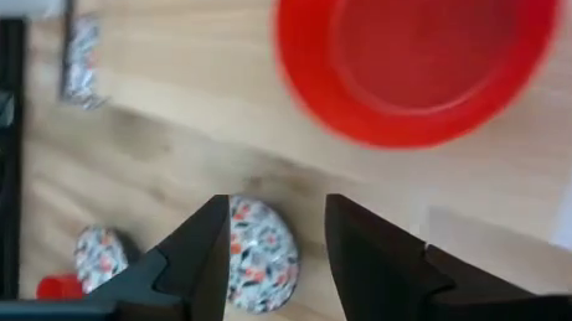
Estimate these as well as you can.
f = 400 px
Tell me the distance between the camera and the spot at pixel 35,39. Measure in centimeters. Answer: 64.3 cm
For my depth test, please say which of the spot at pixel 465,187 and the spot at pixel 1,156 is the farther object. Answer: The spot at pixel 1,156
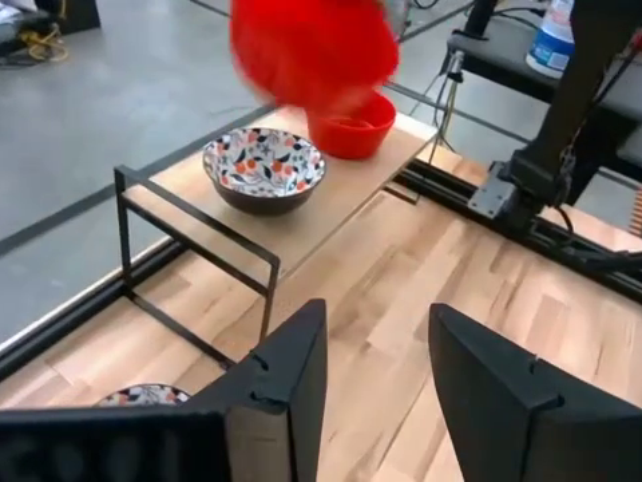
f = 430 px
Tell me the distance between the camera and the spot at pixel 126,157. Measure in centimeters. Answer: 238.1 cm
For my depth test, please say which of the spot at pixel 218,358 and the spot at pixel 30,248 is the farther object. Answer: The spot at pixel 30,248
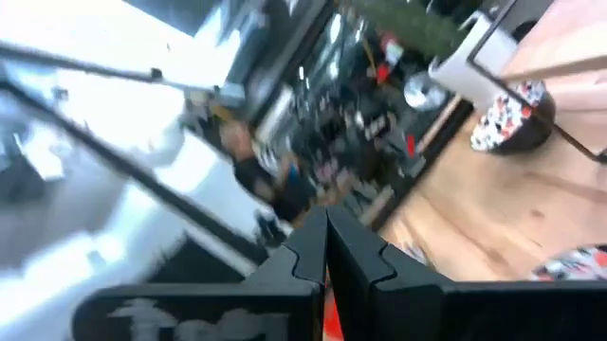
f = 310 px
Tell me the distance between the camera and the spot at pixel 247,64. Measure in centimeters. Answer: 477.8 cm
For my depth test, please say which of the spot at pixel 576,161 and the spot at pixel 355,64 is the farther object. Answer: The spot at pixel 355,64
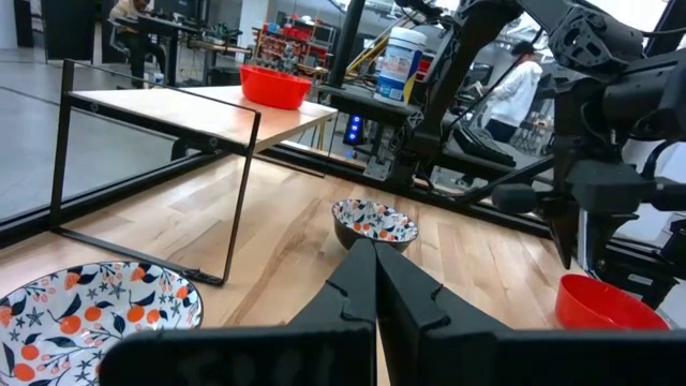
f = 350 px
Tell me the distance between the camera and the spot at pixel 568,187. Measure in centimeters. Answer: 39.5 cm
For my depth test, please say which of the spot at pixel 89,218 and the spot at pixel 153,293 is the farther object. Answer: The spot at pixel 89,218
